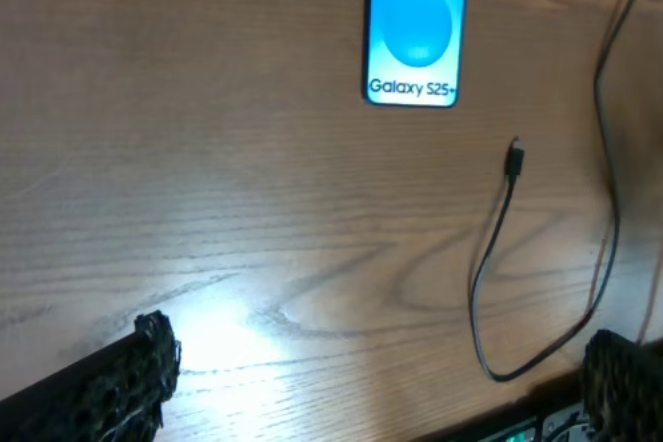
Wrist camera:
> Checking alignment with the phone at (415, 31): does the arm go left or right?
Right.
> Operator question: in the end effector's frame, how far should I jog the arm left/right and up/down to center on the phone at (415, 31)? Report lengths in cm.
Right by 2.5 centimeters, then up by 4.7 centimeters.
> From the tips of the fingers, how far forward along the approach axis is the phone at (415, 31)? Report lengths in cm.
Roughly 24.7 centimeters.
